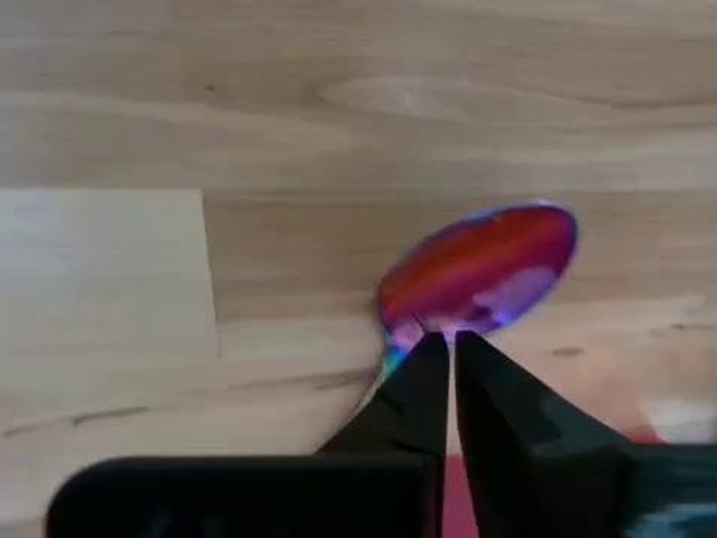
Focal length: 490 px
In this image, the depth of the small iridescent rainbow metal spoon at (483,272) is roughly 11.8 cm.
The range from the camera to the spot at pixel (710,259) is 13.2 cm.
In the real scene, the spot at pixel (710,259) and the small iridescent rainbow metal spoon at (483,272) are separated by 7.3 cm, point to point.
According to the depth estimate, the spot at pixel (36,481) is 13.3 cm from the camera.
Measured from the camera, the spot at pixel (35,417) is 12.3 cm away.
